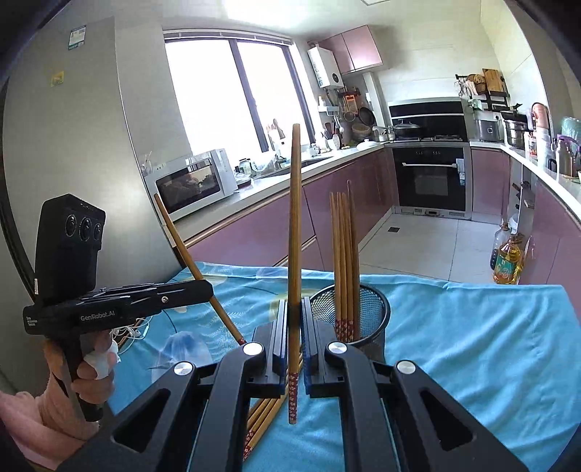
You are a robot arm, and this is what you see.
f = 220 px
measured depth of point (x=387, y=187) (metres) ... 2.16
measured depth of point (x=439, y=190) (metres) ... 1.83
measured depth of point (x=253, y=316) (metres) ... 0.38
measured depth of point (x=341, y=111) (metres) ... 2.22
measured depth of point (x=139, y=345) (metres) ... 0.37
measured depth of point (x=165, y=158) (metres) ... 1.11
